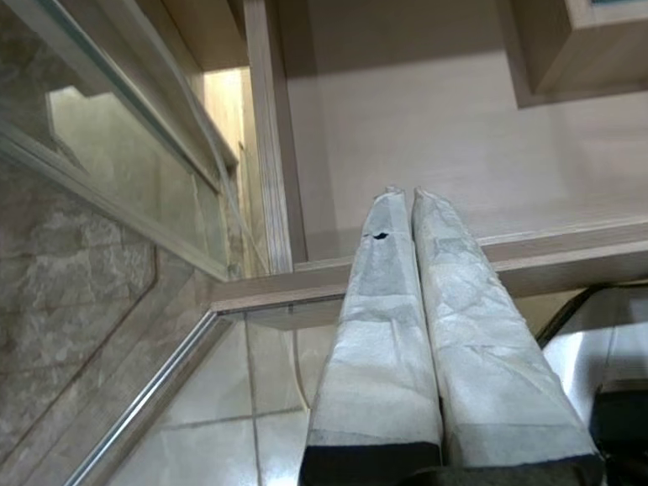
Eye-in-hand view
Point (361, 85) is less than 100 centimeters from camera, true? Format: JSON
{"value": true}
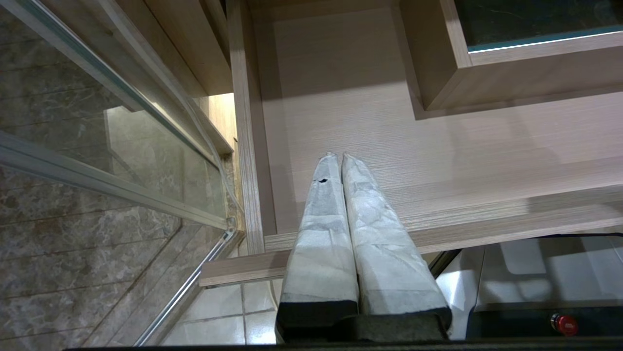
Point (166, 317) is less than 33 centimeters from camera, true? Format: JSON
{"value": false}
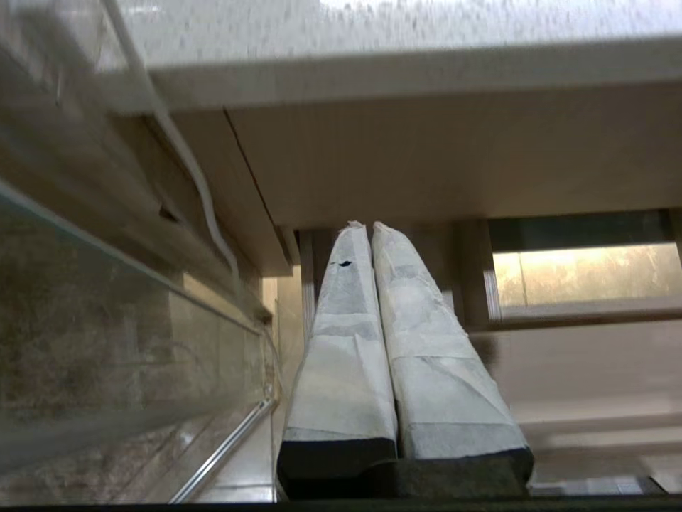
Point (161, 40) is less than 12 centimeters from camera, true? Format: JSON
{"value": false}
